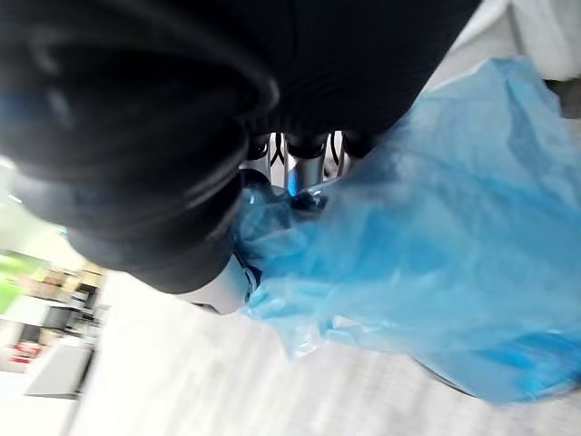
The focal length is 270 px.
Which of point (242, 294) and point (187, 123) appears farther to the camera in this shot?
point (242, 294)

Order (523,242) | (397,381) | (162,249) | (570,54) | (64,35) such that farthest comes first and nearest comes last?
(397,381)
(570,54)
(523,242)
(162,249)
(64,35)

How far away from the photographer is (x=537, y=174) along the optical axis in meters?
0.108

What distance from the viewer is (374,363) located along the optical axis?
586 mm

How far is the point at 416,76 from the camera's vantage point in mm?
62

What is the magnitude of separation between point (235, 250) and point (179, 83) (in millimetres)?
58

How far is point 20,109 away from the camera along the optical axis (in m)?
0.037

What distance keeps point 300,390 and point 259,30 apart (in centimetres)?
81.7

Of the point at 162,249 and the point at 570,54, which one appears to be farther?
the point at 570,54

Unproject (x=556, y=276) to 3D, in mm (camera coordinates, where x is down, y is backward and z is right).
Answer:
(17, -97, 98)

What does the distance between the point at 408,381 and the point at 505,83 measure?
0.565 meters

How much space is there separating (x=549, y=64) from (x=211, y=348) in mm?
1247

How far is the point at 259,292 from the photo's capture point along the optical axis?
10.9 cm

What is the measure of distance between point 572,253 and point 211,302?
129 millimetres

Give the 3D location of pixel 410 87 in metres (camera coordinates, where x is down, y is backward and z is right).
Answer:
(-0.034, -0.065, 0.030)

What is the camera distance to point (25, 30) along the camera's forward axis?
32mm

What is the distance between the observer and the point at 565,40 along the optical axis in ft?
1.088

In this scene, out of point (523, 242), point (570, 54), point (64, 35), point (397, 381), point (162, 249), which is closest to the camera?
point (64, 35)

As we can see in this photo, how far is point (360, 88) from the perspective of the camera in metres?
0.062

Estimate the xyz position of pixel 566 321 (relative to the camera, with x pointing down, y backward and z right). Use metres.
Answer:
(0.034, -0.100, 0.105)

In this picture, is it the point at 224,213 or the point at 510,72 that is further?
the point at 510,72

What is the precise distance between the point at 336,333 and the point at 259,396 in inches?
33.60

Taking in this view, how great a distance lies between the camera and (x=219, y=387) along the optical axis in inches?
39.62
